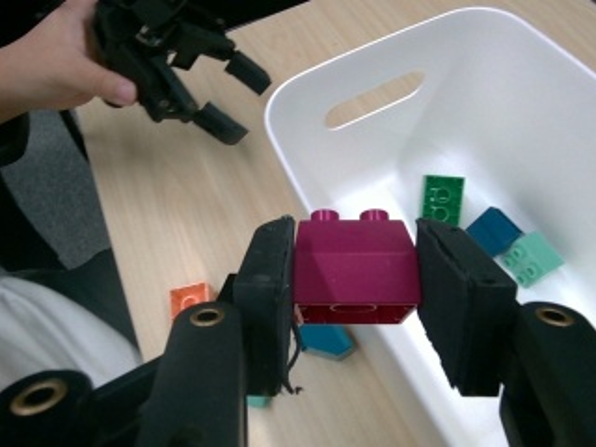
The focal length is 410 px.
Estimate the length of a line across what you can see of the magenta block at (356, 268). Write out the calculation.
True span ~ 3.0 cm
Edge pixels: (356, 220), (356, 323)
Span in the image = 323 - 220 = 103 px
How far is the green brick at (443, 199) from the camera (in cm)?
33.2
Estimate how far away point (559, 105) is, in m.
0.257
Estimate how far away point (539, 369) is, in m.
0.060
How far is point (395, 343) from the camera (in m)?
0.305
